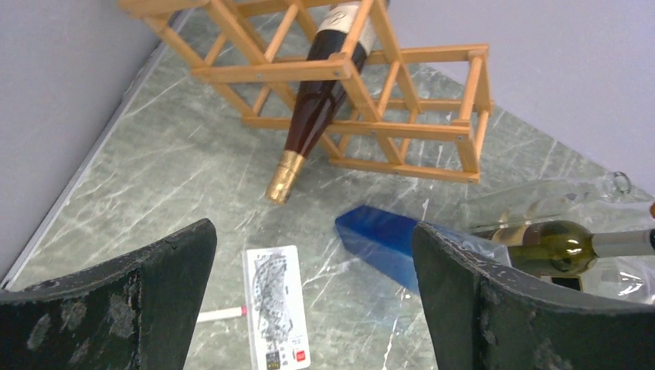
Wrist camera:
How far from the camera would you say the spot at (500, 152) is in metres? 0.686
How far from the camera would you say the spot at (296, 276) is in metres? 0.499
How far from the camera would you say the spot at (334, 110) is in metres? 0.418
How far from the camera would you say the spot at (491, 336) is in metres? 0.076
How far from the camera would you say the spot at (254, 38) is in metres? 0.499
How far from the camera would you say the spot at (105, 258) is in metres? 0.433
